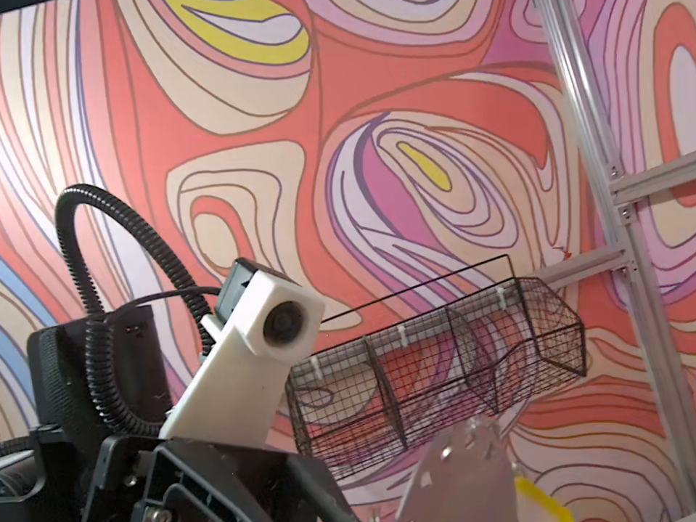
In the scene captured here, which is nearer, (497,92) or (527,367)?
(527,367)

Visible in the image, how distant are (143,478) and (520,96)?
0.744 meters

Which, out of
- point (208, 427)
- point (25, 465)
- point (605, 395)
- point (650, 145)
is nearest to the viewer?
point (208, 427)

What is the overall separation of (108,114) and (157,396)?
566 millimetres

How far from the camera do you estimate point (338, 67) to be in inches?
29.41

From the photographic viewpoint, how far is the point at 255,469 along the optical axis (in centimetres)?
21.0

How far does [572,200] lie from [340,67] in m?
0.406

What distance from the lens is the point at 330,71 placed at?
0.745 metres

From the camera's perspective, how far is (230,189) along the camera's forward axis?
2.351 ft

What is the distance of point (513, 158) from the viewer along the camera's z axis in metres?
0.755

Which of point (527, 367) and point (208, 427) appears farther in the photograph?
point (527, 367)

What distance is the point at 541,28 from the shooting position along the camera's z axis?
78.2cm

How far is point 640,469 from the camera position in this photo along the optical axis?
28.41 inches

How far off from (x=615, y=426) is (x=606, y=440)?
0.025m

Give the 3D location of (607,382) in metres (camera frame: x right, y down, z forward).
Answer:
(0.404, 0.179, 0.732)

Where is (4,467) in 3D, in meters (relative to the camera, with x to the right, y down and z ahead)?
(-0.193, 0.110, 0.276)

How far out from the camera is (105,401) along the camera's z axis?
0.243 meters

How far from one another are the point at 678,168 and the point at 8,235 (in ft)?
2.909

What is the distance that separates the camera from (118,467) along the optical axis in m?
0.191

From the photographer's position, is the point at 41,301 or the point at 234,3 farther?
the point at 234,3

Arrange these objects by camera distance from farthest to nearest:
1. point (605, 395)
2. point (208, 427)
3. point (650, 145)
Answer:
point (605, 395)
point (650, 145)
point (208, 427)

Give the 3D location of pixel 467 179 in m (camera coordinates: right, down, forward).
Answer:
(0.183, -0.114, 0.746)

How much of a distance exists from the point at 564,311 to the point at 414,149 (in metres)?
0.319
